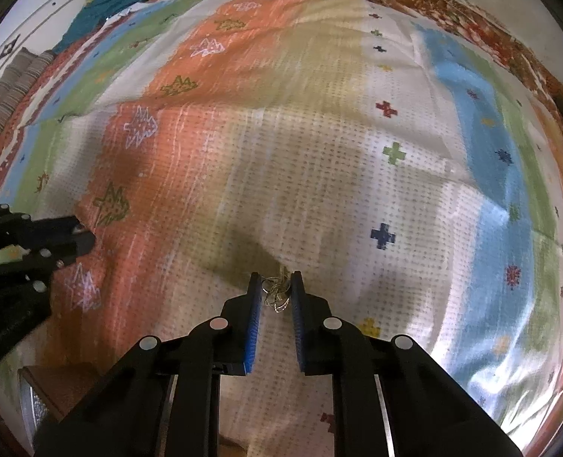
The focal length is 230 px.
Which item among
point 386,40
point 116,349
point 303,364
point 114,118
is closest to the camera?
point 303,364

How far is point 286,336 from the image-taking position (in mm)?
117

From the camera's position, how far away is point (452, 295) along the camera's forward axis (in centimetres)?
11.6

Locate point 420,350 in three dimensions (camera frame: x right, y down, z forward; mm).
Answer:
(47, 42, 60)

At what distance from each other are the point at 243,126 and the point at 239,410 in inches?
7.09

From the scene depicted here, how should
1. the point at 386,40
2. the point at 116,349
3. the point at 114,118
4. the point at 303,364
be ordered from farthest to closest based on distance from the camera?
1. the point at 386,40
2. the point at 114,118
3. the point at 116,349
4. the point at 303,364

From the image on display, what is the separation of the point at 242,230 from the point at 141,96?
17.9cm

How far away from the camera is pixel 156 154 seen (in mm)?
147

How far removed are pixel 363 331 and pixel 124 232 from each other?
0.164 metres

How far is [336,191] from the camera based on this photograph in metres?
0.137

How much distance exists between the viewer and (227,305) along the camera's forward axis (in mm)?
93

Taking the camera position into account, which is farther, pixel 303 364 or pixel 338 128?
pixel 338 128

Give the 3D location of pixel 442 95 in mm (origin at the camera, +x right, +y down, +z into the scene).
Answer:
(170, -139, 169)

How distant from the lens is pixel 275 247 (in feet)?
0.429

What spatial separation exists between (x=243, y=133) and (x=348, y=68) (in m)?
0.127

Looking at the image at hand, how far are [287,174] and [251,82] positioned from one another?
0.096 m

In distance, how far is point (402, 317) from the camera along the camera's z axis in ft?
0.371

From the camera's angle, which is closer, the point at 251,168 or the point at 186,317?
the point at 186,317

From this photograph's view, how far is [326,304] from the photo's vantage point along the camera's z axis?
9.5cm

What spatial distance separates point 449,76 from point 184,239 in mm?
345

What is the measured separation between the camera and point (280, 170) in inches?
5.60

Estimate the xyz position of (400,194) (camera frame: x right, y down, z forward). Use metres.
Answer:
(0.076, -0.022, 0.133)
